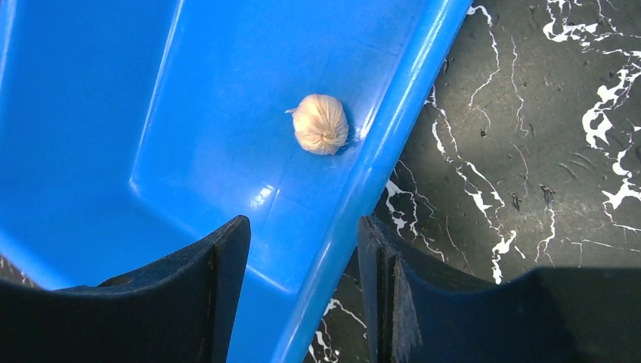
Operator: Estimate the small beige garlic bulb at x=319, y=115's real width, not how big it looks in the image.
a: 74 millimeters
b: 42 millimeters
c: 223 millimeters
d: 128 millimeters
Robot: b
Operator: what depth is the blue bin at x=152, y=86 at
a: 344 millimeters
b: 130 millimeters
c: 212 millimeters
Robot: a
